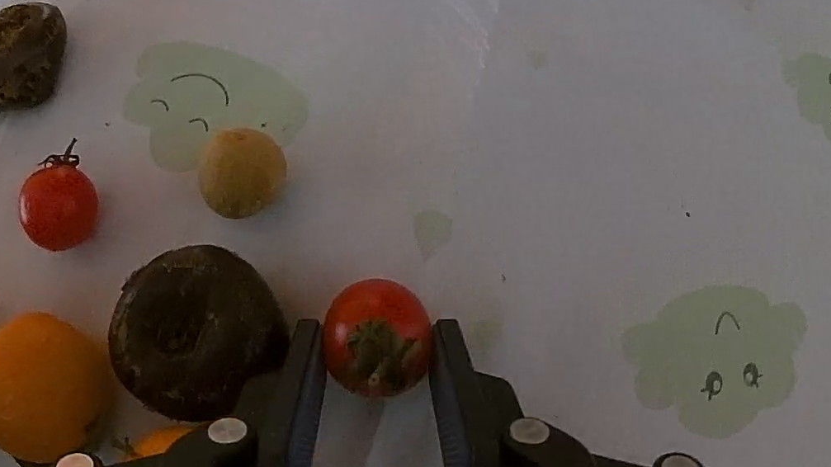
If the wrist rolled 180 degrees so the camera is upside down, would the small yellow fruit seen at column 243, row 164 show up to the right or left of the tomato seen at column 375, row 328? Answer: right
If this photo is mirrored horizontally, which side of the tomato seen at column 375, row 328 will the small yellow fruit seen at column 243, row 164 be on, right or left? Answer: right
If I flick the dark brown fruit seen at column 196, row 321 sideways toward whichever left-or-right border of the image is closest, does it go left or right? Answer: left
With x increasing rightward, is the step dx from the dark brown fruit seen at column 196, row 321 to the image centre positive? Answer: yes
